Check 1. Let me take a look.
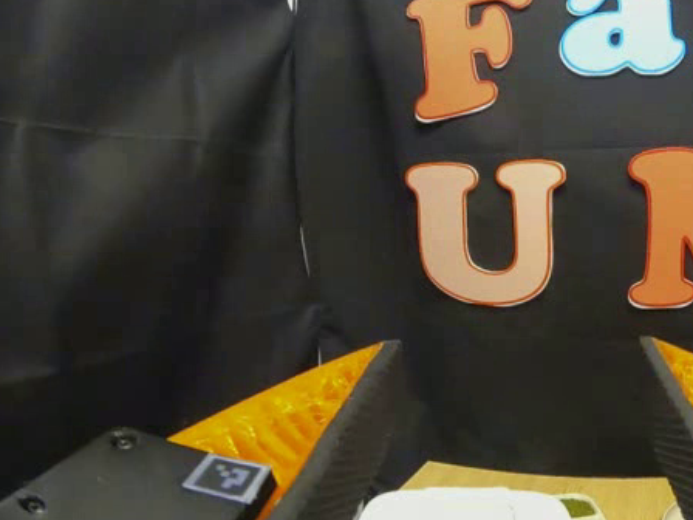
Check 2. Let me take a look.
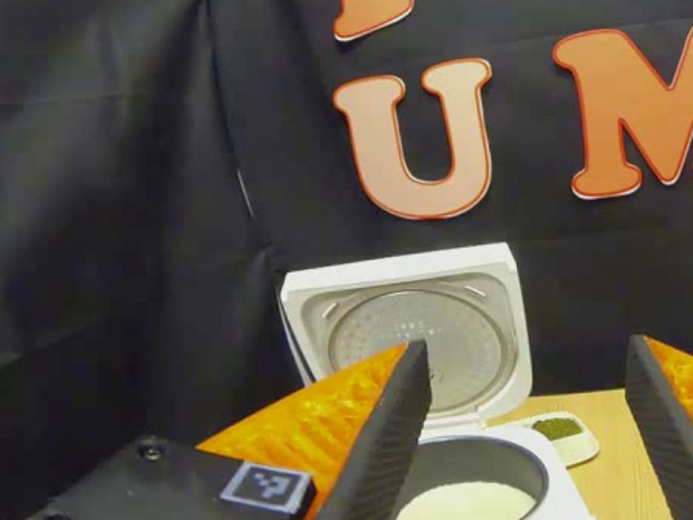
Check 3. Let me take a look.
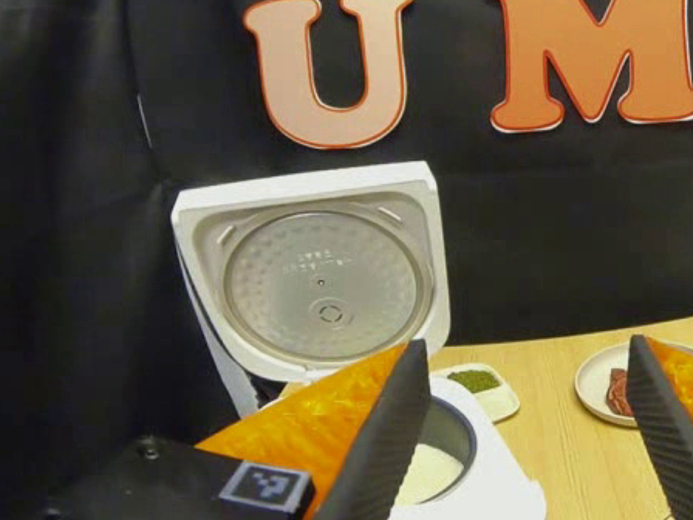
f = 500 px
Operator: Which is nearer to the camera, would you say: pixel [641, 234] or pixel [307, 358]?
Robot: Pixel [307, 358].
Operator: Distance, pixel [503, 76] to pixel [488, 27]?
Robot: 0.095 m.
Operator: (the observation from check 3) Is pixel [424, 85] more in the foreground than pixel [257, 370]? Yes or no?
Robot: No.
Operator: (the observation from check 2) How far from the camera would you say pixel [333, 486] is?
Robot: 0.092 m.
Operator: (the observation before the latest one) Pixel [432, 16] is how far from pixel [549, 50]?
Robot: 0.236 m.
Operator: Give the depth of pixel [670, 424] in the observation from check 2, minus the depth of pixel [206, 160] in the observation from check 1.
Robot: -0.817 m.
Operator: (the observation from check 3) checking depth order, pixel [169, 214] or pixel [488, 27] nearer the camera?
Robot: Pixel [488, 27].
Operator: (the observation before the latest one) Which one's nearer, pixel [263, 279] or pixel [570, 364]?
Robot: Pixel [570, 364].
